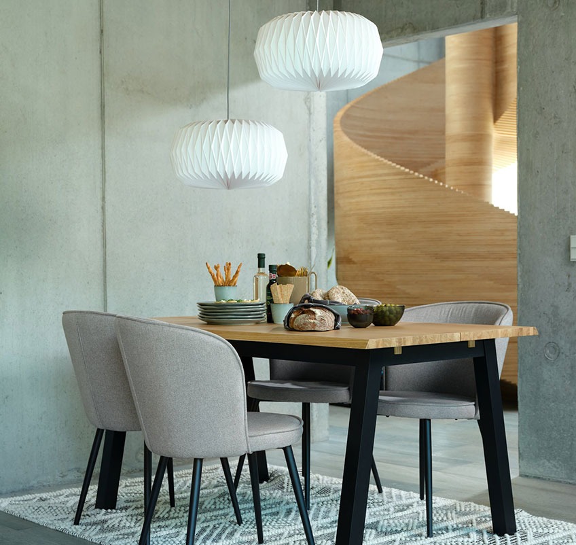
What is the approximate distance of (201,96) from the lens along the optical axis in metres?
4.76

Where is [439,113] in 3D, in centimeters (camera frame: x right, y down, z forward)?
(146, -153, 805)

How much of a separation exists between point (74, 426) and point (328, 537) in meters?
1.61

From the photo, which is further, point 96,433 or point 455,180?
point 455,180

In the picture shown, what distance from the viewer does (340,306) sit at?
322 cm

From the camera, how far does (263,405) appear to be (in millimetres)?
4984

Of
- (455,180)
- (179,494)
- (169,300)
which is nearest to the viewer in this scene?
(179,494)

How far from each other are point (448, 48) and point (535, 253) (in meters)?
3.72

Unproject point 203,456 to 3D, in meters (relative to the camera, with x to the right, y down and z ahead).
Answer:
(-0.27, 0.59, 2.68)

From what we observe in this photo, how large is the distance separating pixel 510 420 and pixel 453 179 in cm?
236

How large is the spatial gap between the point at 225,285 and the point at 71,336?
72cm

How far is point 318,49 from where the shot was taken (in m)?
3.19

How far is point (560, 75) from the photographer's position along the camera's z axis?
13.5 ft

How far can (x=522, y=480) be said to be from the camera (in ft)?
13.7

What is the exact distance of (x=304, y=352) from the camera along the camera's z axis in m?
2.86

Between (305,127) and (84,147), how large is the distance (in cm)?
160

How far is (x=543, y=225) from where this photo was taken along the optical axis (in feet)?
13.7

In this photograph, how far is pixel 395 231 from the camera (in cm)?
659

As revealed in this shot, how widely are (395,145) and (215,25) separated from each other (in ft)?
11.7

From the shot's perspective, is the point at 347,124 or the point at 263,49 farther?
the point at 347,124

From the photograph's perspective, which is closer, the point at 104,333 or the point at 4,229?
the point at 104,333

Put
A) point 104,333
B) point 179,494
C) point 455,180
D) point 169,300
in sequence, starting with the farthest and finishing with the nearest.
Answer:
point 455,180 → point 169,300 → point 179,494 → point 104,333

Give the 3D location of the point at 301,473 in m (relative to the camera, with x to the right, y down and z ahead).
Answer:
(0.07, 1.05, 4.39)
